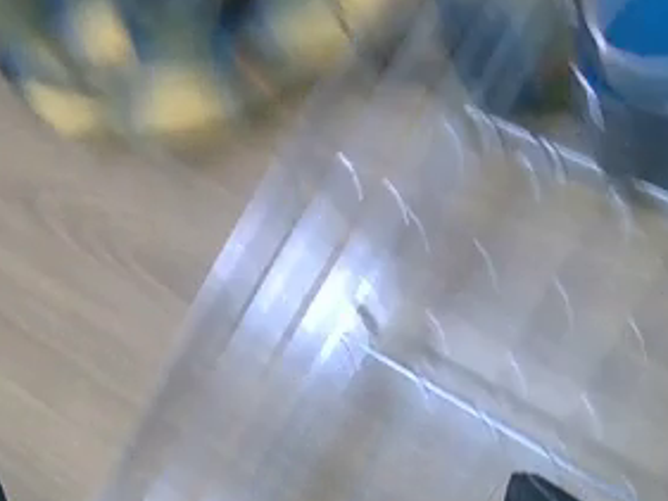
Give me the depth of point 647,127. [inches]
13.1 inches
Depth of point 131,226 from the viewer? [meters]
0.487 meters
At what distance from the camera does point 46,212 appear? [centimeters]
50.8 centimeters
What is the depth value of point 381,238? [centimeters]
43.7 centimeters
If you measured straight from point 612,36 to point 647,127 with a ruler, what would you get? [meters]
0.036 meters
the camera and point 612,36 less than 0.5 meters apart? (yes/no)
yes
